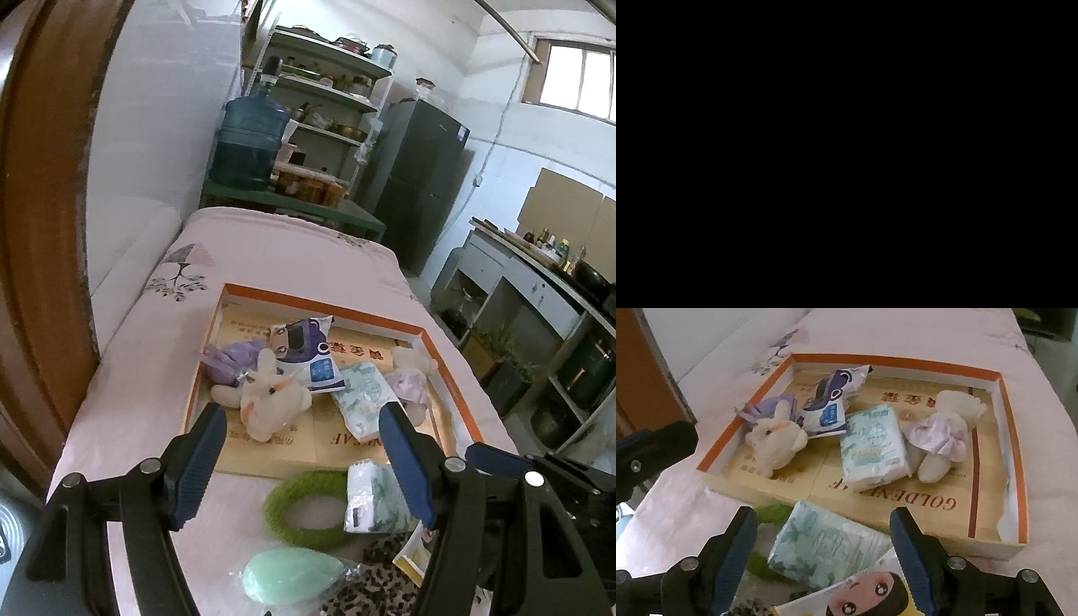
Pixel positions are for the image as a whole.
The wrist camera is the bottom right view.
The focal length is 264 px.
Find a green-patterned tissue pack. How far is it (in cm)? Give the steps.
Pixel: (872, 444)
Edge pixels: (841, 456), (904, 438)
Size in pixels = √((904 − 841)² + (456 − 438)²) = 66 px
Real size ≈ 5.6 cm
Depth = focal length × real size ÷ size in pixels = 264 × 5.6 ÷ 66 = 22.4 cm
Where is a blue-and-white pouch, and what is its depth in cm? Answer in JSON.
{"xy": [831, 398], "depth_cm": 26.0}
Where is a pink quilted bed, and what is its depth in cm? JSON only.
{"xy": [1042, 423], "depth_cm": 24.6}
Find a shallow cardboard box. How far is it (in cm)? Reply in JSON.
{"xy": [1011, 423], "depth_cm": 21.9}
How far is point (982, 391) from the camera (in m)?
0.294
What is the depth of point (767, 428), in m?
0.246
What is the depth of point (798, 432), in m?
0.242
